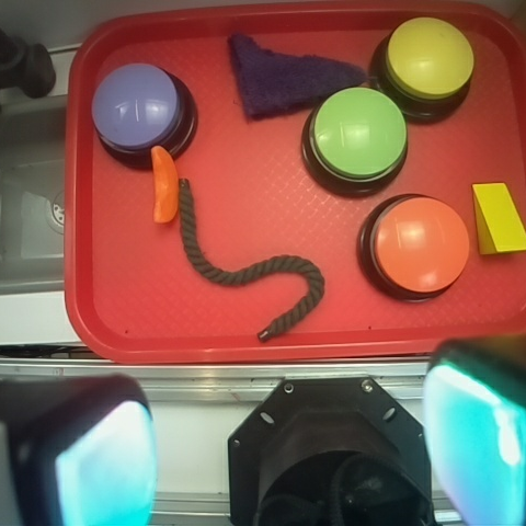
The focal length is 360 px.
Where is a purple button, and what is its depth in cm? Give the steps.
Pixel: (139, 104)
Endpoints: (138, 64), (138, 155)
Size in the image = 155 − 64 = 91 px
Real size ≈ 7.1 cm
Depth = focal length × real size / size in the image = 360 × 7.1 / 91 = 28.1 cm
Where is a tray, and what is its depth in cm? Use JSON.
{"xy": [124, 329], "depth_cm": 29.2}
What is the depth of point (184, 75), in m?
0.306
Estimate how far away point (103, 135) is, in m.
0.278
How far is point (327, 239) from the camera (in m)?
0.297
